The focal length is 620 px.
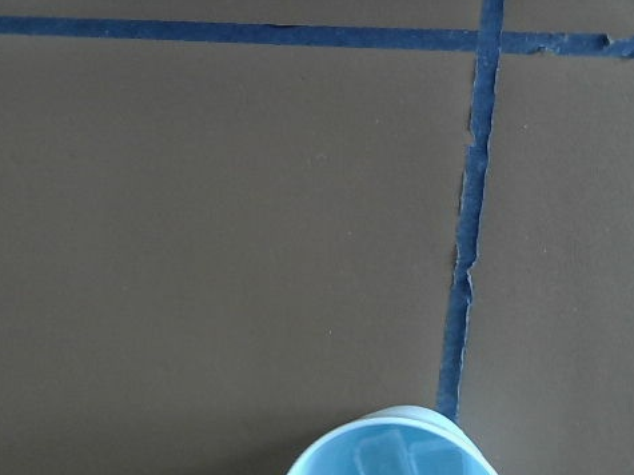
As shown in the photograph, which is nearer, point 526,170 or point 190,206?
point 526,170

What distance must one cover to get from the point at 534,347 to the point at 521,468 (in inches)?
2.00

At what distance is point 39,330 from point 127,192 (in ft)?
0.271

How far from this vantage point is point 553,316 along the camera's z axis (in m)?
0.259

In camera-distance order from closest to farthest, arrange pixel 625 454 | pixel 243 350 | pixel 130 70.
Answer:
pixel 625 454 → pixel 243 350 → pixel 130 70

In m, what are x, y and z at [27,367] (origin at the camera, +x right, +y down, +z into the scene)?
(-0.146, 0.065, 0.308)

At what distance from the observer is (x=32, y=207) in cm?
31.6

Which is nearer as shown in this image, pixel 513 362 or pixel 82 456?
pixel 513 362

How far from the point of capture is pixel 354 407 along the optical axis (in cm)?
27.3

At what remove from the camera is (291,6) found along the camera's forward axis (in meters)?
0.296

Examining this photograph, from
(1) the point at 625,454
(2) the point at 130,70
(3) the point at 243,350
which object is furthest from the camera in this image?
(2) the point at 130,70

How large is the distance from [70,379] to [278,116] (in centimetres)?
16.4

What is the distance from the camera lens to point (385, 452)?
0.261 m

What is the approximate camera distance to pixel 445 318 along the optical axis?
26.8 cm

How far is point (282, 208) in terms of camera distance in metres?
0.288

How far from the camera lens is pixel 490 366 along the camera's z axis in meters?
0.263

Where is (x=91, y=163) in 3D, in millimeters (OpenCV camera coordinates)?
(-114, -37, 311)

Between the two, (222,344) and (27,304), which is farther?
(27,304)

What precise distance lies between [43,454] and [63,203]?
12.5cm

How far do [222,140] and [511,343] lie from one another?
16.2cm

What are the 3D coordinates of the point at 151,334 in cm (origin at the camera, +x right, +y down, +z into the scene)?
(-8.0, 4.7, 29.6)

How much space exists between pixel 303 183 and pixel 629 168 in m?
0.139

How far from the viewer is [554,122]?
0.873ft
